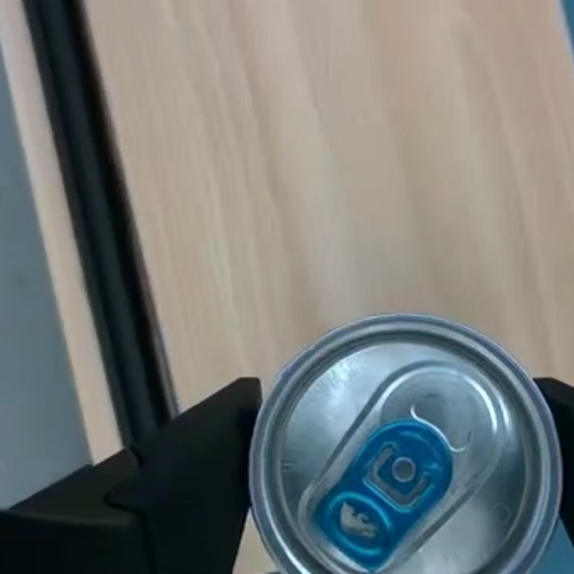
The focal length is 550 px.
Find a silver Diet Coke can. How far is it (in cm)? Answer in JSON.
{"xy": [406, 470], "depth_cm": 9.1}
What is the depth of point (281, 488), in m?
0.090
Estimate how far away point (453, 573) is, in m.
0.088
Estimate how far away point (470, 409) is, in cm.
9.3
